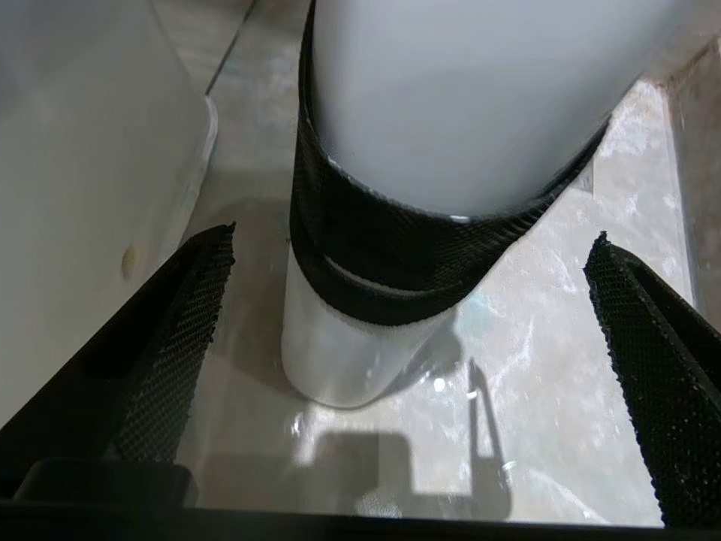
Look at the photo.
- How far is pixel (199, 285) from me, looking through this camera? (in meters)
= 0.101
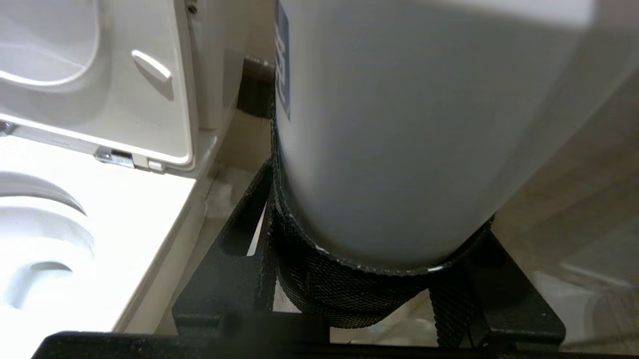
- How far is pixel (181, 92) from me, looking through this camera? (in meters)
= 0.374
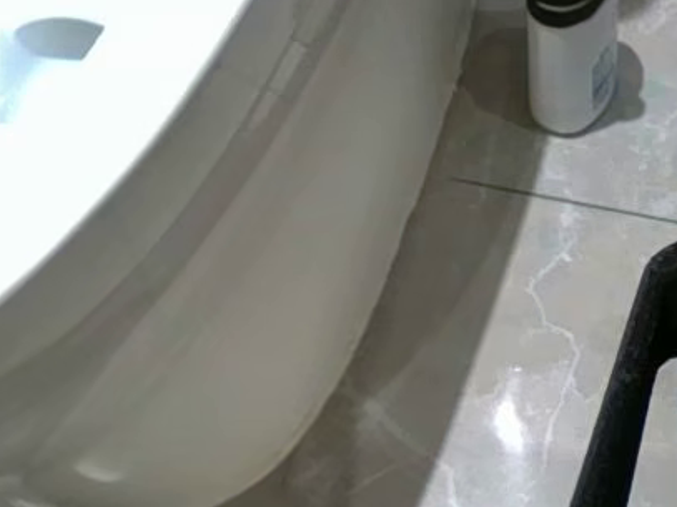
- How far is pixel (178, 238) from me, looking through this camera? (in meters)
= 0.469
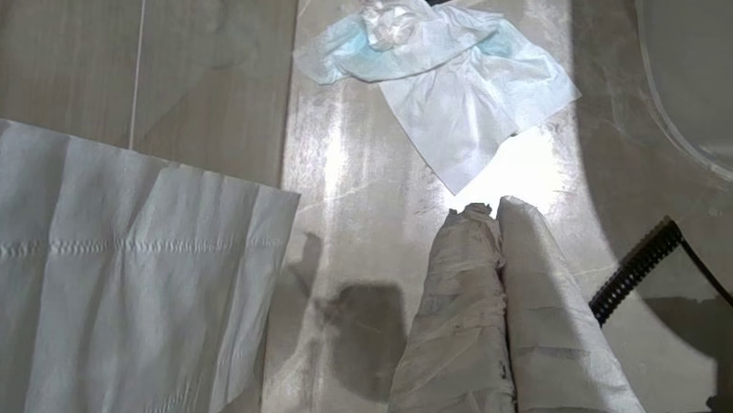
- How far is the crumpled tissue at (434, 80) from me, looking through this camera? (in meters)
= 0.585
